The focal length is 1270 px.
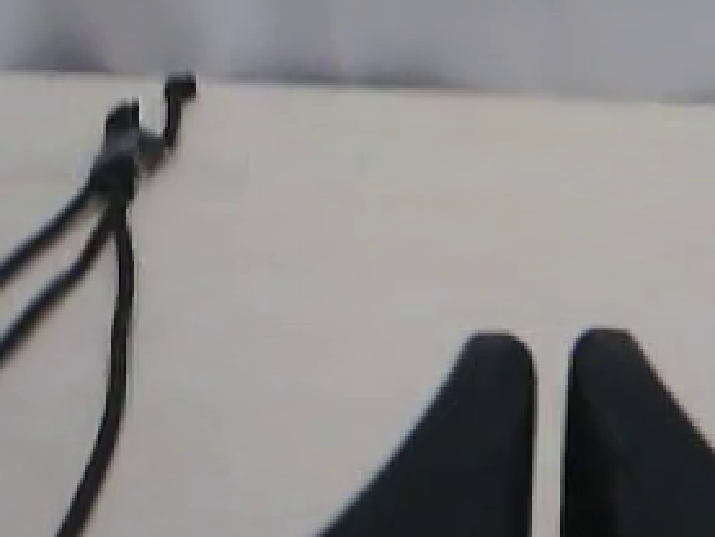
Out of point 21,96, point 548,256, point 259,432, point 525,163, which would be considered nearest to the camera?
point 259,432

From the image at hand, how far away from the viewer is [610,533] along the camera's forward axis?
85 millimetres

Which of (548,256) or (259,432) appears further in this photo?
(548,256)

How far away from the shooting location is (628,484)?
3.45 inches

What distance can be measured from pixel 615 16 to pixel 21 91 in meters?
0.341

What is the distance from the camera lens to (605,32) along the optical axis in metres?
0.701

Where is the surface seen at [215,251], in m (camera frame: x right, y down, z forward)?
(-0.064, -0.008, 0.594)

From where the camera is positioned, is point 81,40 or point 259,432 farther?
point 81,40

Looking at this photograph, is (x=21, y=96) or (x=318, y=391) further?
(x=21, y=96)

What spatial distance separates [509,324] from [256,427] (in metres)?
0.115

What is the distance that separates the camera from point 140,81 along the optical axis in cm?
76.2

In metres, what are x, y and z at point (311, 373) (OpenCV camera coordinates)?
(-0.018, 0.040, 0.513)

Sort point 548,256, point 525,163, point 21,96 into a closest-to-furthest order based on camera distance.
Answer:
1. point 548,256
2. point 525,163
3. point 21,96

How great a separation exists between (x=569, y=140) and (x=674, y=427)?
1.937 feet

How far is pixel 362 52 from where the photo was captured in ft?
2.414

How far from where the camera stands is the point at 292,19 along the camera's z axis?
2.403 ft

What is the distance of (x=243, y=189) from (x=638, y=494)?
1.852 feet

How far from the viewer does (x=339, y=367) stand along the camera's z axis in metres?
0.515

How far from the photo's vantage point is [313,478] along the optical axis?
46.2 cm

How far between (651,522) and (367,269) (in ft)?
1.615

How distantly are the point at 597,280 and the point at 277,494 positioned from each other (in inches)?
7.17

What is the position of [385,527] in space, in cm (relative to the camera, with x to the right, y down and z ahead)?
(0.2, 1.6, 8.3)

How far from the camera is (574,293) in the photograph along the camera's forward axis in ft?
1.806
